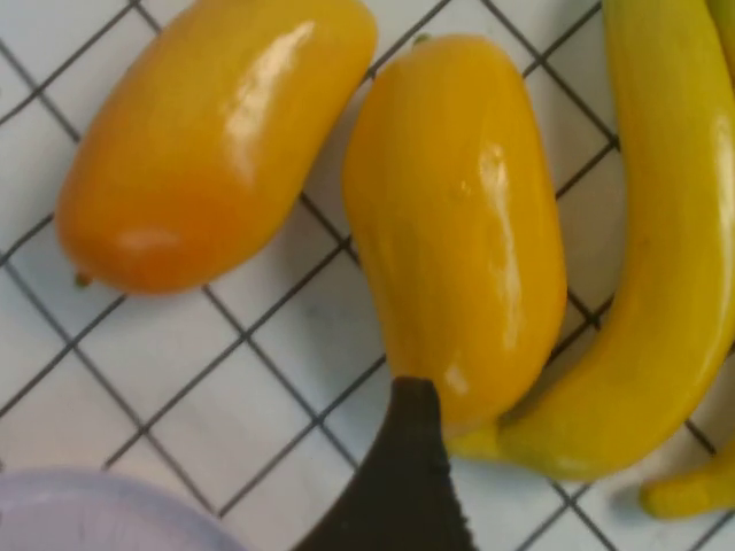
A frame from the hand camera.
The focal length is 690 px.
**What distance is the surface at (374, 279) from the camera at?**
8.4 inches

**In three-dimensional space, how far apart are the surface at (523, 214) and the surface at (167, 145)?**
4.0 inches

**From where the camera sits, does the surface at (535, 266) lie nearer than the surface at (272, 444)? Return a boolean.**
true

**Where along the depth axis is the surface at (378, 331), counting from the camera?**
9.5 inches

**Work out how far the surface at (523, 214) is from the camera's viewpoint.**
7.7 inches

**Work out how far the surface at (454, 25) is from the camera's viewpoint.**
9.4 inches

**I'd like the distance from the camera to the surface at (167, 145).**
7.7 inches

